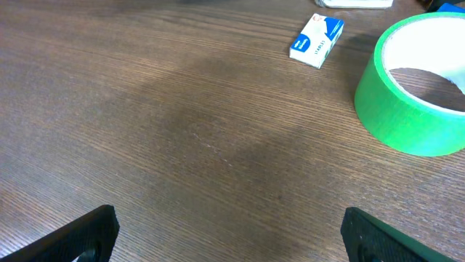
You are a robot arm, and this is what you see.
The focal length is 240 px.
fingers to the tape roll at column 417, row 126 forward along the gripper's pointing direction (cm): 6.5
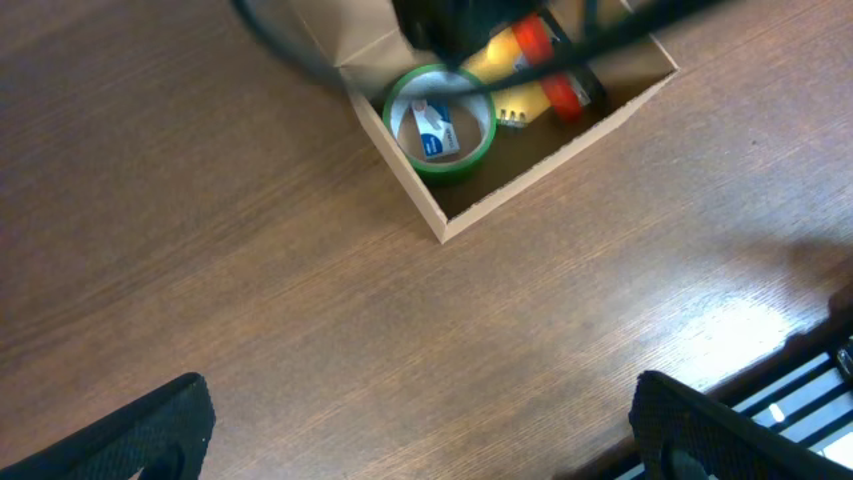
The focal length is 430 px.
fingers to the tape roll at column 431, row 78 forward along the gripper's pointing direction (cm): 30.3
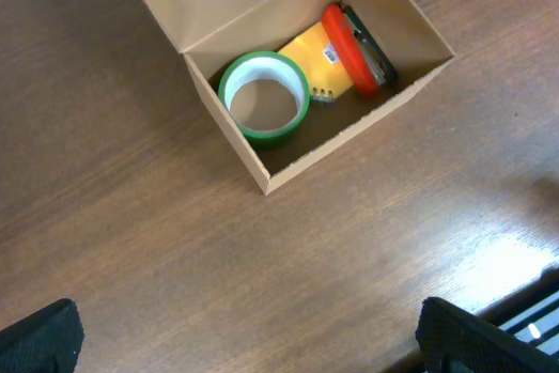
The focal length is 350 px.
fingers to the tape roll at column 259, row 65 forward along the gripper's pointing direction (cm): 30.8
